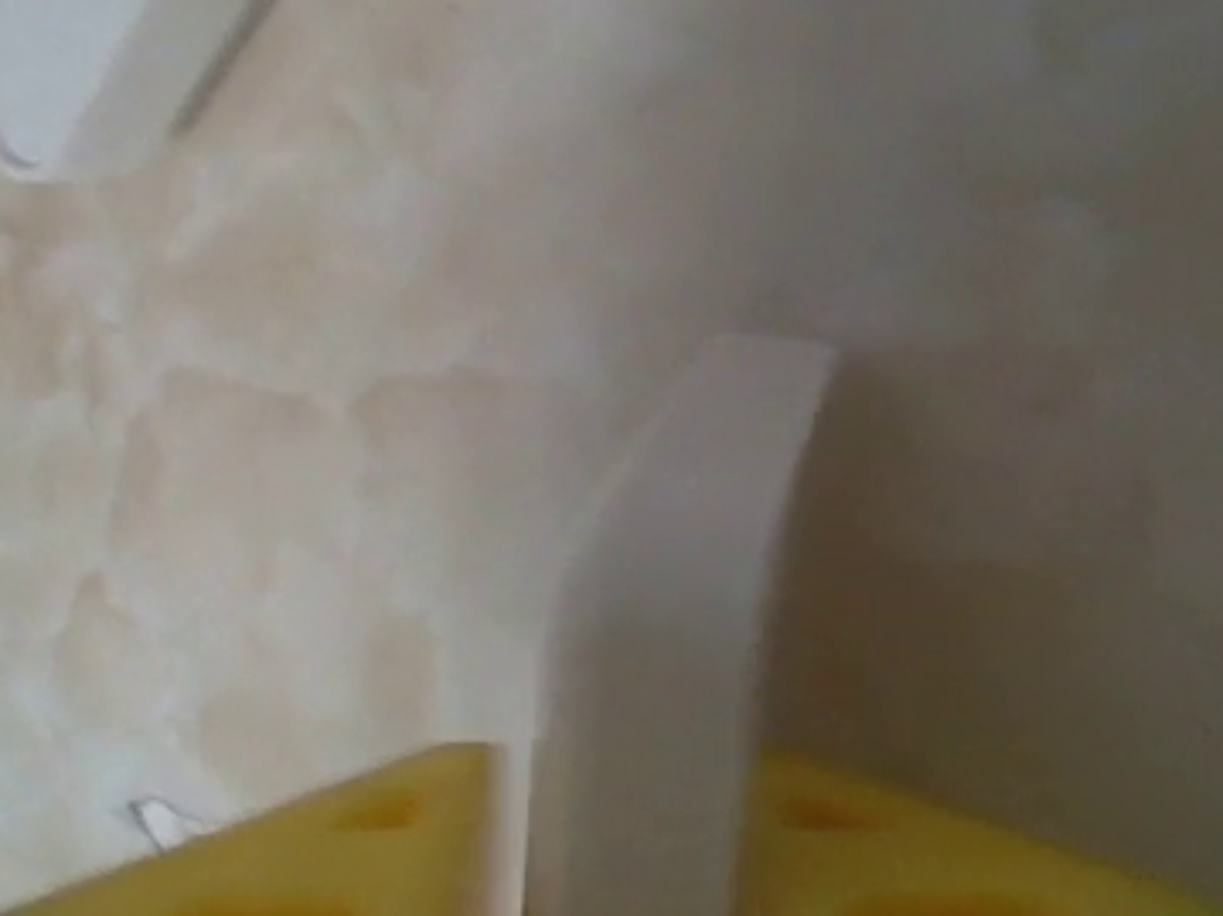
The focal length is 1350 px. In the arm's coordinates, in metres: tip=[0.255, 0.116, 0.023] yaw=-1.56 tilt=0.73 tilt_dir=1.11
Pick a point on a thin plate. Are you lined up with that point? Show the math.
Thin plate: at (659, 699)
Where the gripper would land if it went straight down: (727, 731)
Offset right in the picture ≈ 0.016 m (as if seen from straight overhead; perspective puts the point's pixel left of the landing spot)
Offset up in the picture ≈ 0.018 m
Picture right, in the arm's axes = (cos(yaw), sin(yaw)) = (cos(-1.56), sin(-1.56)) = (0.011, -1.000)
Picture up, in the arm's axes = (-sin(yaw), cos(yaw)) = (1.000, 0.011)
Move = offset right · picture right + offset up · picture up = 0.016 · (0.011, -1.000) + 0.018 · (1.000, 0.011) = (0.018, -0.016) m
Target = tip + move = (0.255, 0.116) + (0.018, -0.016) = (0.273, 0.100) m
Distance to move = √(0.018² + (-0.016)²) = 0.024 m
Lined up (within 0.02 m)? 0.024 ≥ 0.02, so no
